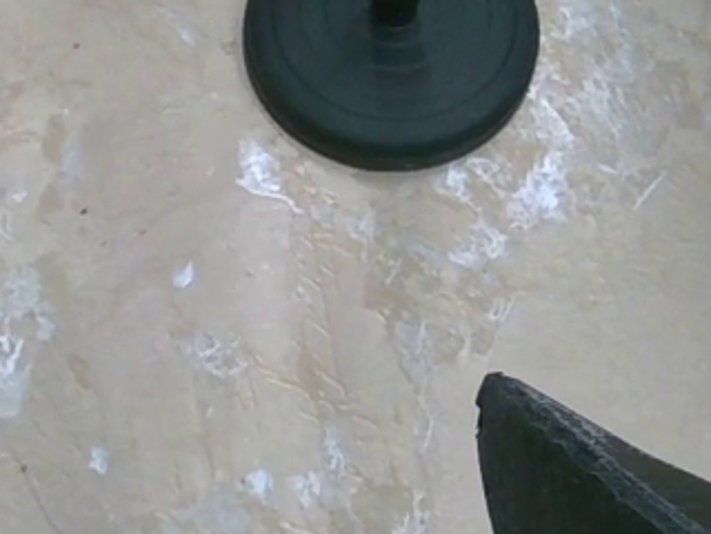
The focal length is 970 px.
1. depth from camera for point (618, 43)
Reply in plain English.
The depth of point (618, 43) is 38.0 centimeters.
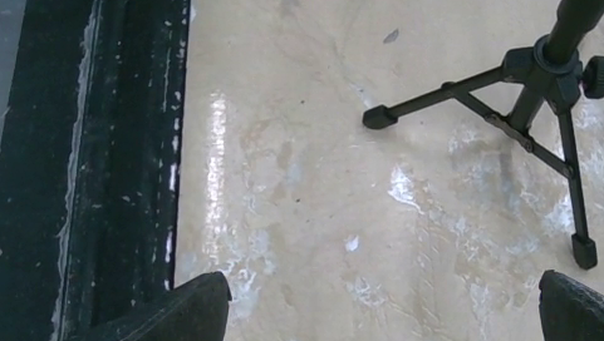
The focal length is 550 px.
2. depth from camera for point (47, 278)
Reply in plain English.
The depth of point (47, 278) is 34.1 centimeters.
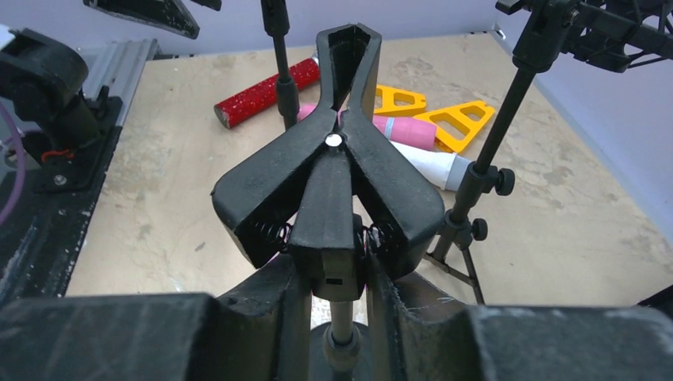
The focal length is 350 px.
3. depth from camera for point (576, 186)
Reply in plain English.
The depth of point (576, 186) is 46.9 centimeters.
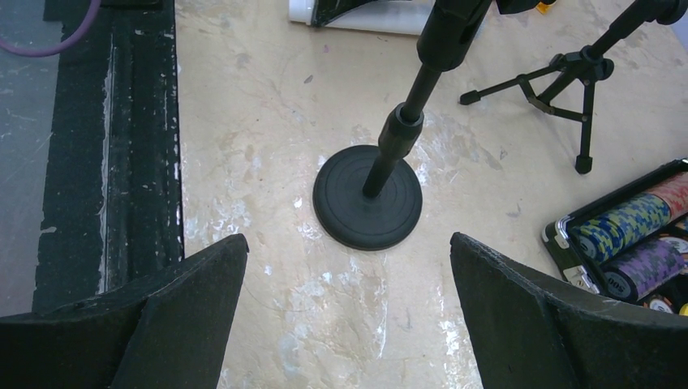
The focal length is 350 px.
4. depth from camera for point (556, 331)
Reply in plain English.
The depth of point (556, 331) is 7.3 centimeters.
